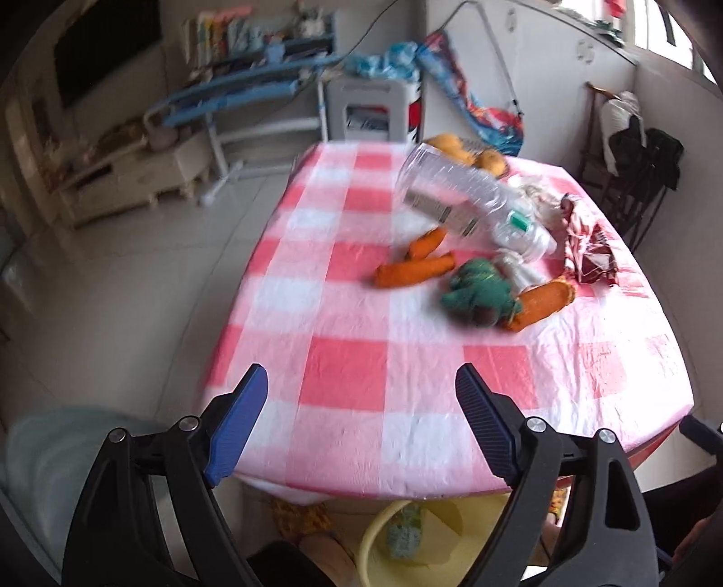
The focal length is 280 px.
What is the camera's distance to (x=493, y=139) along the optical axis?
39.17 inches

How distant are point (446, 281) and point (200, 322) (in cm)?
75.3

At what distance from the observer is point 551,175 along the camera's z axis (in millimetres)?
383

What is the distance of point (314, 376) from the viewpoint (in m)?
0.18

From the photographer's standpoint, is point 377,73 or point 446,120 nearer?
point 377,73

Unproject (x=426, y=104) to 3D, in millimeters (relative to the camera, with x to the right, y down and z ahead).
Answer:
(286, -813, 973)

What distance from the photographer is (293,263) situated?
0.25 m

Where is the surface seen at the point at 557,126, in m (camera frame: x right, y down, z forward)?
(0.968, -0.819, 0.921)

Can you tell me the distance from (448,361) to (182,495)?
0.588 feet

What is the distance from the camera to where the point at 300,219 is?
29.7 cm

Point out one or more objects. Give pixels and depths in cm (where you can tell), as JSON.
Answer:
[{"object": "small greenish carton", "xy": [404, 531], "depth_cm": 35.9}, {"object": "clear plastic bottle", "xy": [457, 189]}, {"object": "green plush toy", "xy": [475, 294], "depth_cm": 19.5}, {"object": "bench", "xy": [343, 370], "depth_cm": 18.6}, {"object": "crumpled red wrapper", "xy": [587, 252], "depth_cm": 24.1}, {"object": "yellow bucket", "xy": [374, 537]}]

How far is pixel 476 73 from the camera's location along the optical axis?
80.8cm

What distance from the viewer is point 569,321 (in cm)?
20.1

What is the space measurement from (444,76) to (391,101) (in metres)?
0.25

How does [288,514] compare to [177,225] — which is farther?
[177,225]

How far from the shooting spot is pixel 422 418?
0.16 metres

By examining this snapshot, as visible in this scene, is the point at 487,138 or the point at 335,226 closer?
the point at 335,226

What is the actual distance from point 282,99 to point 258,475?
151.3cm
